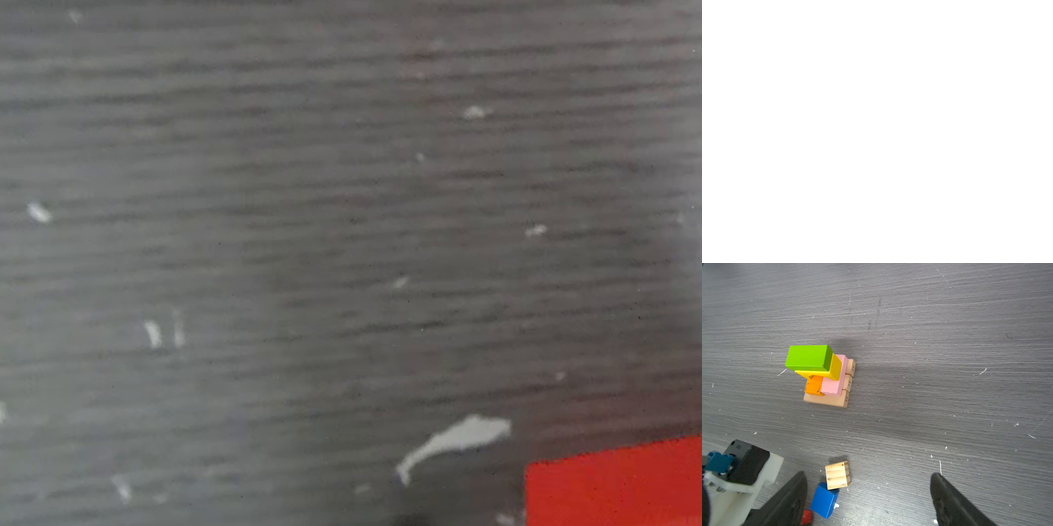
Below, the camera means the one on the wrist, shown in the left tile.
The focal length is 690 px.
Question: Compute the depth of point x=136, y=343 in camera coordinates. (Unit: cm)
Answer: about 9.7 cm

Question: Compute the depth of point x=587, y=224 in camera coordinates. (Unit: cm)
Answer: about 7.9 cm

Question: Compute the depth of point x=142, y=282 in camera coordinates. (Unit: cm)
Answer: about 9.3 cm

